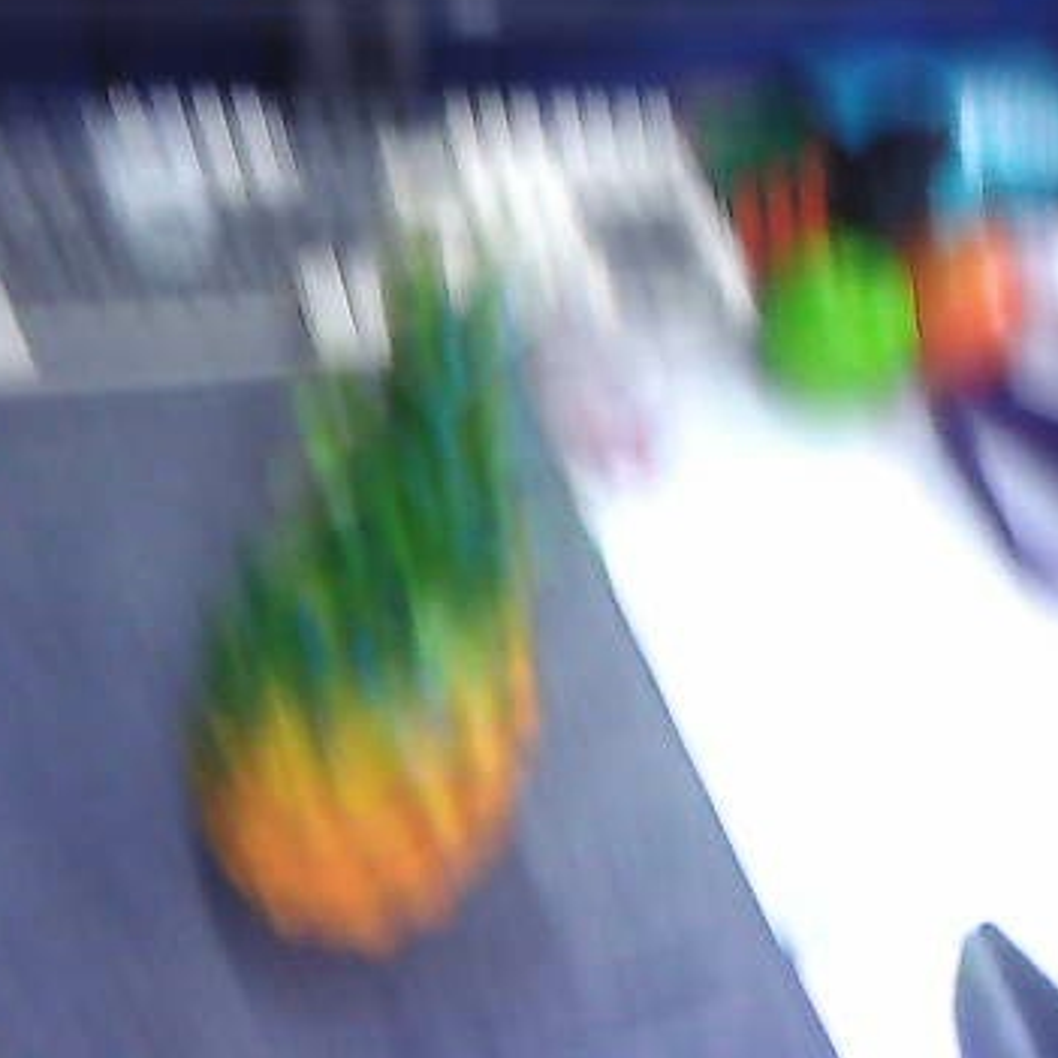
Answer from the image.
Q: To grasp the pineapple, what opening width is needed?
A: 3.3 inches
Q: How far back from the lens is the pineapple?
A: 14.5 inches
